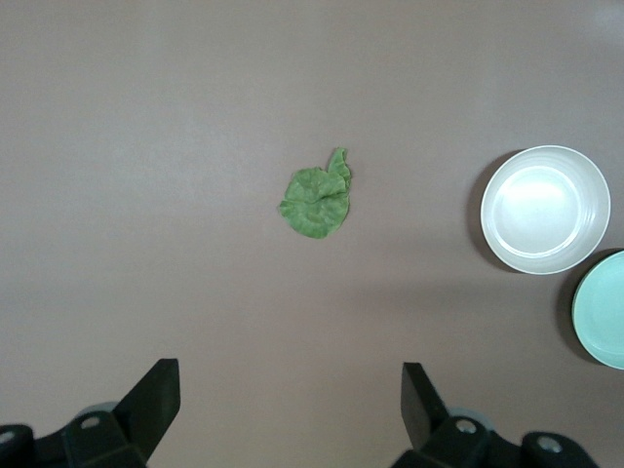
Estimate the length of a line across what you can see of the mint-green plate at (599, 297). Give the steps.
Actual size ≈ 15.9 cm
Edge pixels: (598, 263), (598, 360)
Size in the image = 360 - 263 = 97 px
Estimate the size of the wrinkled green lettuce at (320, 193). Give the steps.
Actual size ≈ 14.6 cm
Edge pixels: (302, 233), (341, 148)
Size in the image = √((341 - 302)² + (233 - 148)²) = 94 px
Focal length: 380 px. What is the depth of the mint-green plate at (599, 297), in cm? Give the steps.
Depth = focal length × actual size / size in the image = 380 × 15.9 / 97 = 62.3 cm
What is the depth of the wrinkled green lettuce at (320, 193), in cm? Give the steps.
Depth = focal length × actual size / size in the image = 380 × 14.6 / 94 = 59.0 cm
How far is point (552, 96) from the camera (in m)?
0.580
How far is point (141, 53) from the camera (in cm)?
57.6
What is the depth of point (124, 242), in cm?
60.8
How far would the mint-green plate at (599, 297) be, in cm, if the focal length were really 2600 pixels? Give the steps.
Depth = focal length × actual size / size in the image = 2600 × 15.9 / 97 = 426.2 cm
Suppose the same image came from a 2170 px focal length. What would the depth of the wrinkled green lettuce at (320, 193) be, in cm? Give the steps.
Depth = focal length × actual size / size in the image = 2170 × 14.6 / 94 = 337.0 cm
